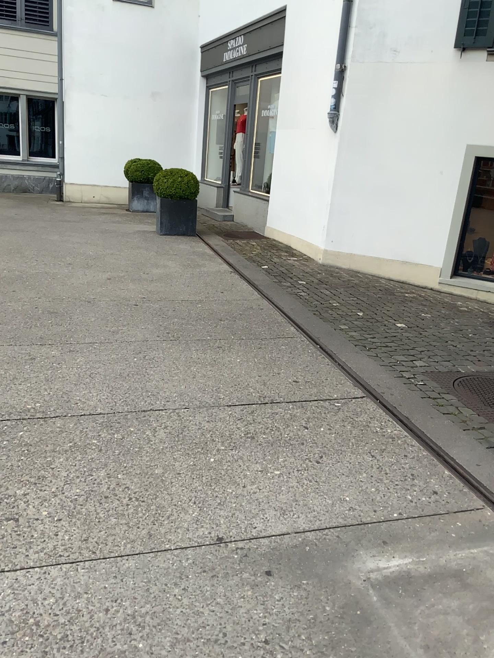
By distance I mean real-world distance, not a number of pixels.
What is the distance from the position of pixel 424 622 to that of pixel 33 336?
3.15 m

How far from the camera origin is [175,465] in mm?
2514

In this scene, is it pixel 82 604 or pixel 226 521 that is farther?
pixel 226 521

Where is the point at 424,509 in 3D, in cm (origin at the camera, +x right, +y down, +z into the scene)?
(75, 79, 231)

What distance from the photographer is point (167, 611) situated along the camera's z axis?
1.72 m

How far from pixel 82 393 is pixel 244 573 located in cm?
164

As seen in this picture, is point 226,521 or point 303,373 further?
point 303,373

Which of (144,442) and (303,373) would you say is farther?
(303,373)

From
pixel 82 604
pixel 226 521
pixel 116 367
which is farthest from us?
pixel 116 367

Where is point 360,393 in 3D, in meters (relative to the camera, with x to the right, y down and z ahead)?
(0.71, 0.45, 3.42)

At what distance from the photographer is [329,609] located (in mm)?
1771

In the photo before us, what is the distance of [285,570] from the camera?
75.6 inches

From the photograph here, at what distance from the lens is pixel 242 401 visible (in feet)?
10.5

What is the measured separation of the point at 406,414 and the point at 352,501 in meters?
0.98

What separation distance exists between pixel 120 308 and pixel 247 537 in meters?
3.00

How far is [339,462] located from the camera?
2.61 m

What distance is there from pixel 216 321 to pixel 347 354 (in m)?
1.17

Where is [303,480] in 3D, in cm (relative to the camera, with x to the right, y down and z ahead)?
(26, 71, 245)

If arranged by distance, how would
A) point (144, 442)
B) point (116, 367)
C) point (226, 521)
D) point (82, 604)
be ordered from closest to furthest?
1. point (82, 604)
2. point (226, 521)
3. point (144, 442)
4. point (116, 367)

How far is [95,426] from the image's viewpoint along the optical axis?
2807mm

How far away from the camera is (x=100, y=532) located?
2055mm

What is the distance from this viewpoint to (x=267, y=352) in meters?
3.97

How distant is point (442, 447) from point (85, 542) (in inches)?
70.7
